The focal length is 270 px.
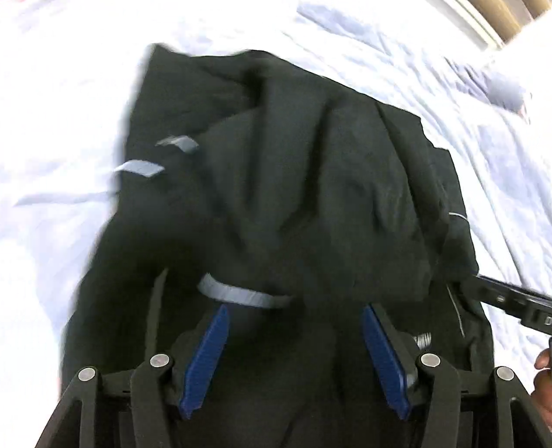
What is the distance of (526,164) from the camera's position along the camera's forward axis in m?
0.486

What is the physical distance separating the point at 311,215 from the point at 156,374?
6.10 inches

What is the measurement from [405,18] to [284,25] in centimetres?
47.5

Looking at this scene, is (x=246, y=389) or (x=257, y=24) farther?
(x=257, y=24)

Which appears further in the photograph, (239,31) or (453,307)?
(239,31)

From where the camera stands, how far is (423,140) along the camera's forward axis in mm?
286

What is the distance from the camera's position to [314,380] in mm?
194

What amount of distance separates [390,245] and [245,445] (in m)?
0.203

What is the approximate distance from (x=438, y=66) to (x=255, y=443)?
92.8 centimetres

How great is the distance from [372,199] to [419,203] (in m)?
0.083

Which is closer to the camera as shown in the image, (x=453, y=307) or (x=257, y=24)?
(x=453, y=307)

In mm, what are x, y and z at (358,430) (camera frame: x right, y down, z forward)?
(71, 189, 183)

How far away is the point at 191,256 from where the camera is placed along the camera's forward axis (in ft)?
0.647

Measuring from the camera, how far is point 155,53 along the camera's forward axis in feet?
0.740

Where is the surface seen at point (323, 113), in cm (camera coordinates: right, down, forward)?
(4.0, -9.9, 22.2)

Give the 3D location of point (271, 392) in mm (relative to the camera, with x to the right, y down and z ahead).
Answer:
(-6, 131, 179)

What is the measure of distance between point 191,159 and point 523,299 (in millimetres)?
282

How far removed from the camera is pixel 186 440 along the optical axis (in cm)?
14.0

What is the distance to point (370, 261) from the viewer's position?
0.207m

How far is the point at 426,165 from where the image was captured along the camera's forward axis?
26.5cm

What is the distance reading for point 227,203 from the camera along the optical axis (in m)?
0.192

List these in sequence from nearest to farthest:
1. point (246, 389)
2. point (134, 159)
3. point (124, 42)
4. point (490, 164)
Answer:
point (246, 389) < point (134, 159) < point (124, 42) < point (490, 164)

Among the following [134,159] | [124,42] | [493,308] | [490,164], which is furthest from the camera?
[490,164]
